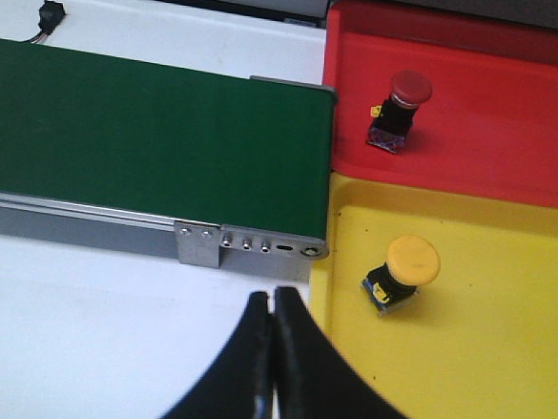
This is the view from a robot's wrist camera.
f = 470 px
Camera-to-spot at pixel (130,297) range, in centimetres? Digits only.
37.3
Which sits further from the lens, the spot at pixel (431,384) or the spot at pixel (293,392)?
spot at pixel (431,384)
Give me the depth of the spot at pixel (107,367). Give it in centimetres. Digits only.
34.4
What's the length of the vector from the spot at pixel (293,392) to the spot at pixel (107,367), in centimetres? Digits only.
31.0
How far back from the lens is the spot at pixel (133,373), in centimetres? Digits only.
34.4
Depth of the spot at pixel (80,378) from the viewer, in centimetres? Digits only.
33.8
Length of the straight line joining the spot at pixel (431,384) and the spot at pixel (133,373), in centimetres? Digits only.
22.2
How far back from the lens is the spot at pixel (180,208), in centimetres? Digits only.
33.9
